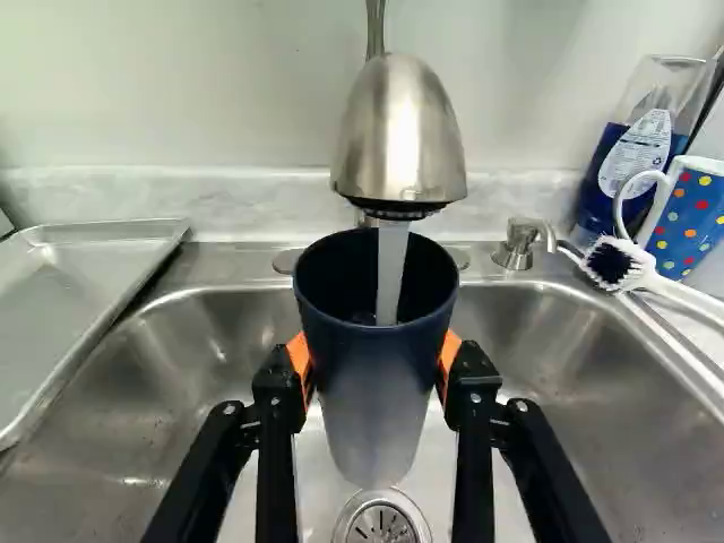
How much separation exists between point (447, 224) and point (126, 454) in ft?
1.54

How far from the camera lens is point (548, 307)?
0.35m

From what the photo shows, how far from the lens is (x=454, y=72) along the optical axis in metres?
0.34

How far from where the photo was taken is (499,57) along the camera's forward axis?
1.075ft

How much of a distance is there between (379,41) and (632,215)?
14.76 inches

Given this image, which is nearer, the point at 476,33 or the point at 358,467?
the point at 358,467

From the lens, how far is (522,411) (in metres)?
0.12

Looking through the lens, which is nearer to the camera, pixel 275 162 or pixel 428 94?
pixel 428 94

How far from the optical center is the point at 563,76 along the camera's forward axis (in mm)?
344

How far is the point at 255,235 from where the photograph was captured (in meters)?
0.41

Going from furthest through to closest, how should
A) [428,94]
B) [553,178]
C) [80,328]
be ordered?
[553,178] → [80,328] → [428,94]

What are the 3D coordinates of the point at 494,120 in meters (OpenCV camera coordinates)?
(0.168, -0.221, 0.370)

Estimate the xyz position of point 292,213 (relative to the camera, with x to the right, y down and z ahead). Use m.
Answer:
(-0.118, -0.100, 0.399)

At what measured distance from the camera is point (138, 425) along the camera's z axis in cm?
27.1

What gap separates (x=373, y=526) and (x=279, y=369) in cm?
30.8

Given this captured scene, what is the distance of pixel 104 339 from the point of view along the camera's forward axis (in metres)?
0.24

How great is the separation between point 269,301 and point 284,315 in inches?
1.01

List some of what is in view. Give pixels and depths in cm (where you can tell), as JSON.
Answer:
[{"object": "cup", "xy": [373, 396]}, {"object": "faucet", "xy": [401, 130], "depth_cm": 9.1}]
